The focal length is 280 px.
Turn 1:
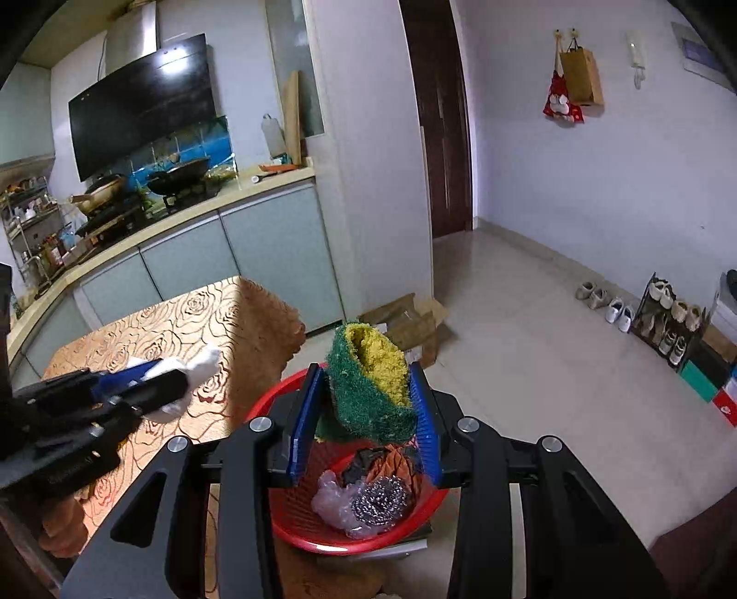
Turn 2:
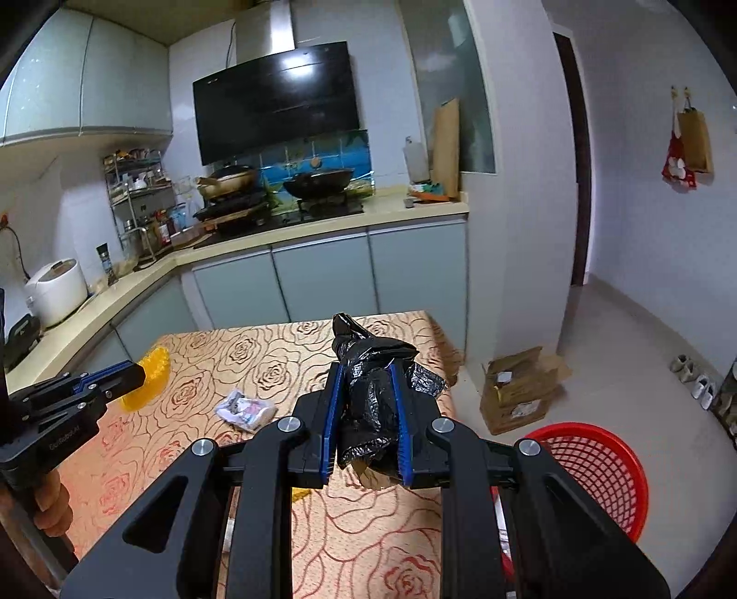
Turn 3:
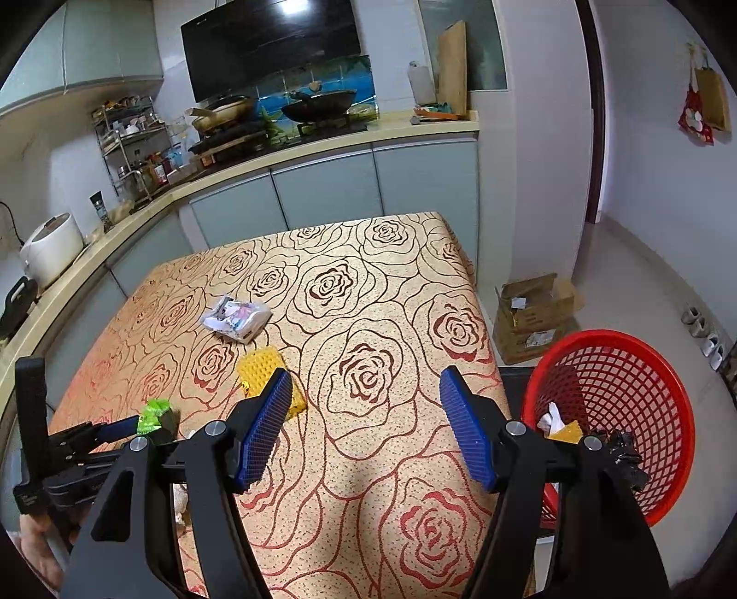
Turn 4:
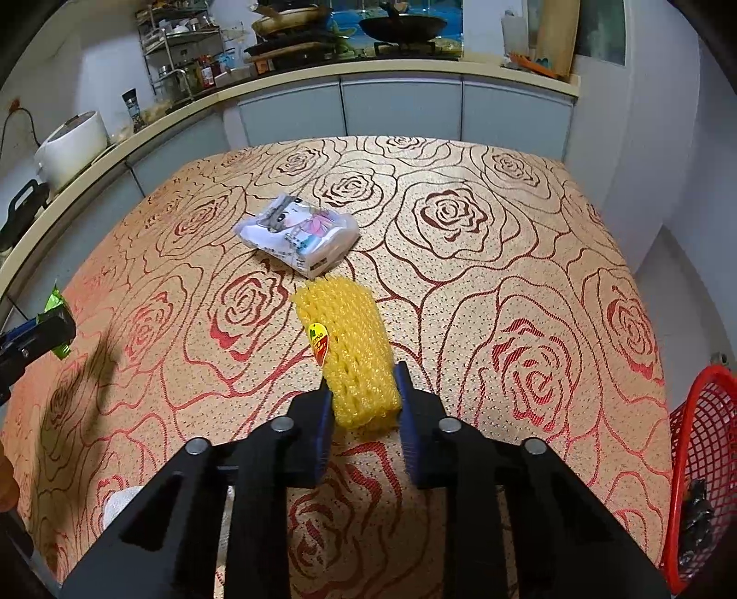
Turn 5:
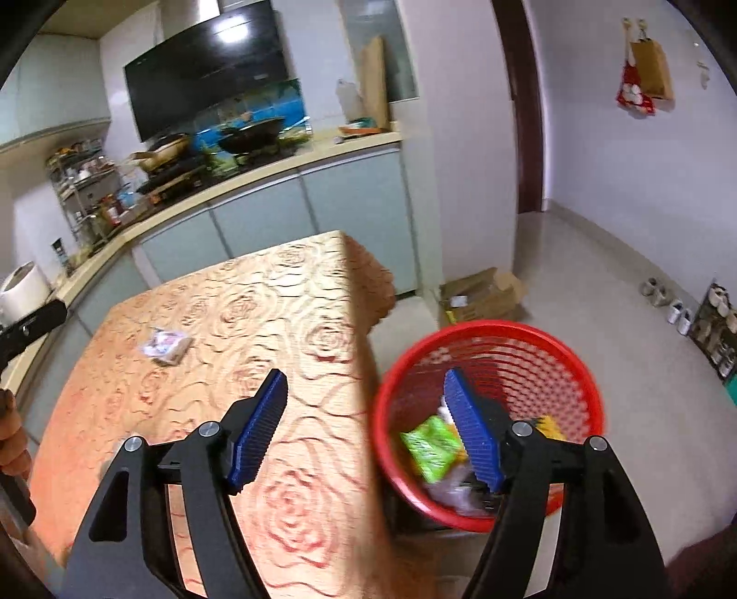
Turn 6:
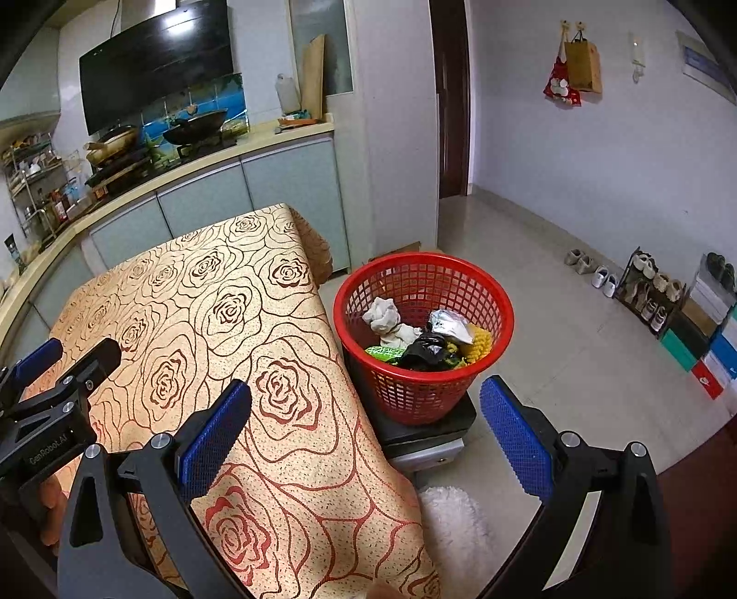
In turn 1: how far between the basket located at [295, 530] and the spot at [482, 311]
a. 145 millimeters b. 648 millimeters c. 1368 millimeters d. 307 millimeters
c.
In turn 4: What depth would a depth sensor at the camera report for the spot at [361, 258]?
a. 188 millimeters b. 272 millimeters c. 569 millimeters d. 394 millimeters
a.
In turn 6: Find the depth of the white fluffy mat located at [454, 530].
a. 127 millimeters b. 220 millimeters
b.
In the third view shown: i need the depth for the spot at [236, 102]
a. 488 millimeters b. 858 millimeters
b.
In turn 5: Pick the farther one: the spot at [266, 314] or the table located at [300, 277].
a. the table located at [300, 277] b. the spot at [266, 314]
a.
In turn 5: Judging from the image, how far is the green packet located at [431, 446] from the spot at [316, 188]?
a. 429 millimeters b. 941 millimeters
b.
